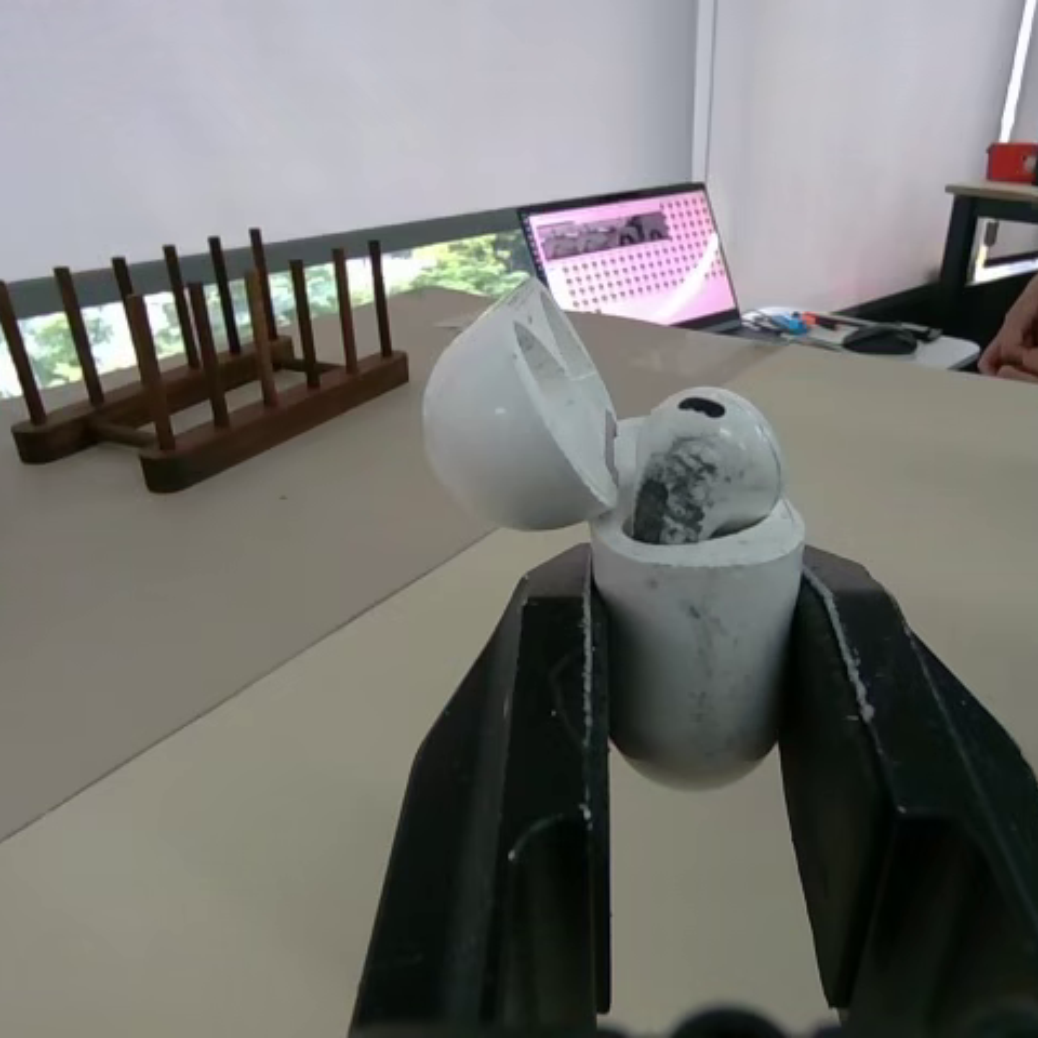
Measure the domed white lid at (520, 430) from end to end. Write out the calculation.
Real size ≈ 2.0 cm
Edge pixels: (468, 326), (567, 524)
Size in pixels = √((567 - 468)² + (524 - 326)²) = 221 px
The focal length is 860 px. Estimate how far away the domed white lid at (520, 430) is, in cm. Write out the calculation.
Distance = focal length · real size / size in pixels = 860 · 2.0 / 221 = 7.8 cm
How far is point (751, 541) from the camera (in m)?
0.077
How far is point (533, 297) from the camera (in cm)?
8.2
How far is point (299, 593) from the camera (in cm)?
33.0
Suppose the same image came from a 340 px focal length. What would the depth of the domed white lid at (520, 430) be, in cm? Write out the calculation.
Distance = focal length · real size / size in pixels = 340 · 2.0 / 221 = 3.1 cm
